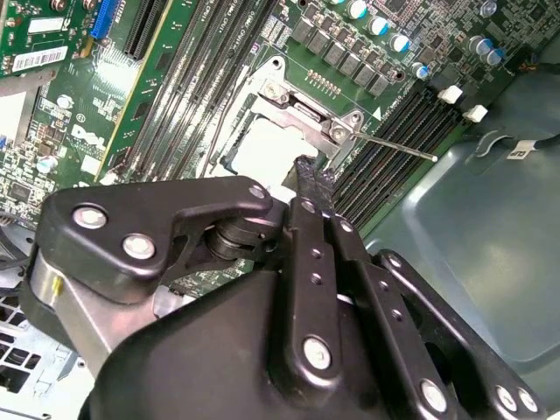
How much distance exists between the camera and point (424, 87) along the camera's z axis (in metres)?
0.194

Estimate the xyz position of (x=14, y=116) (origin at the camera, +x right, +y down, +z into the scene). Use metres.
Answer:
(-0.150, -0.052, 0.195)

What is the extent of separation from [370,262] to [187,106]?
5.58 inches

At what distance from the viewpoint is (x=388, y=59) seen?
0.189m

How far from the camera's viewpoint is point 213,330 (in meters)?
0.066

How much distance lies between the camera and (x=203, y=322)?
6.6 cm

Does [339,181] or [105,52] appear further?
[339,181]

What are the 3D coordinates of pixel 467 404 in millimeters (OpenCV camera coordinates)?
(44, 45, 79)

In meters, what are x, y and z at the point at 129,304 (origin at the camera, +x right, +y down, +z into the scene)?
(-0.030, 0.020, 0.070)

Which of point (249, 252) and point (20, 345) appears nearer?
point (249, 252)

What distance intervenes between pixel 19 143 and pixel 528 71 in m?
0.299

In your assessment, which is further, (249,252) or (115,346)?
(249,252)

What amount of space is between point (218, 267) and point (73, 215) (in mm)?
49

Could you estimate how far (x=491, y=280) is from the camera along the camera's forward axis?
157 mm

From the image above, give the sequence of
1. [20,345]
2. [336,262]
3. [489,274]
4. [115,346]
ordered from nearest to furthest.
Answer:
[115,346] → [336,262] → [489,274] → [20,345]

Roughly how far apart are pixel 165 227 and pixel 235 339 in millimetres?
30

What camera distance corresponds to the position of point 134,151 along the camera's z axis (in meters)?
0.210

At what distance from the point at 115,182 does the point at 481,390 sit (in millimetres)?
212

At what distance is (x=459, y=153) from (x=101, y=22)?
0.693 ft

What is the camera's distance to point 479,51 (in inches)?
7.07

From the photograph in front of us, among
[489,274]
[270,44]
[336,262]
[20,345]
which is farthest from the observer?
[20,345]

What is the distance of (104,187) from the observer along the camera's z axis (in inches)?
3.15

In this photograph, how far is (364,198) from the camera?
0.769ft
